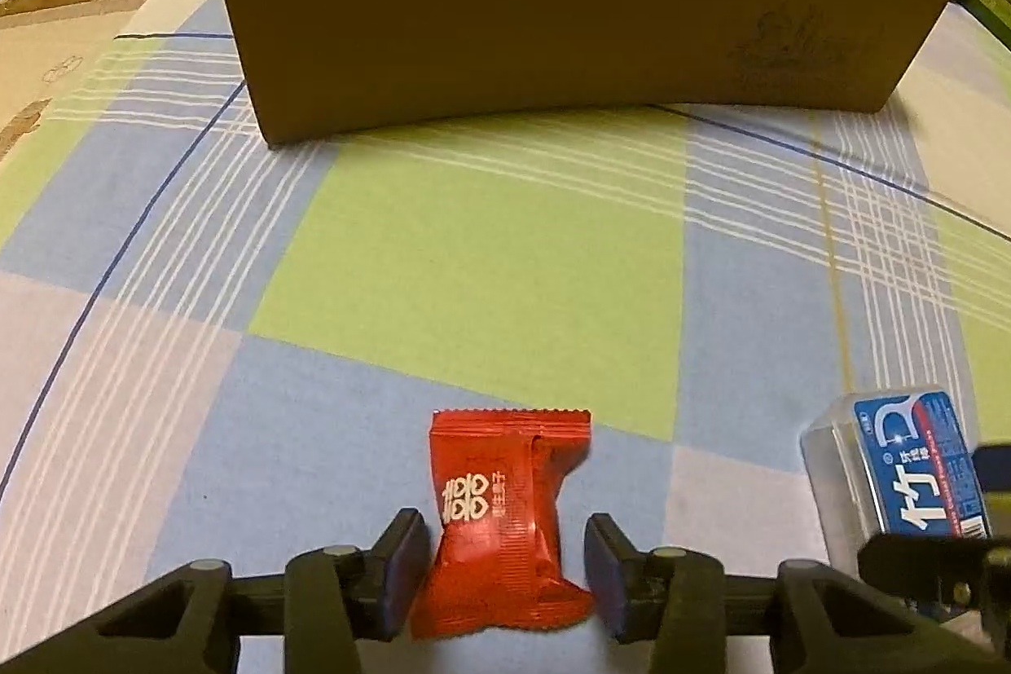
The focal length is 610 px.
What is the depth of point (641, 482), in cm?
18.6
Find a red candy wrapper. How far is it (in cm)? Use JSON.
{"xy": [500, 526], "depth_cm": 15.1}
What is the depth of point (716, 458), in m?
0.192
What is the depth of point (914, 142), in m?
0.288
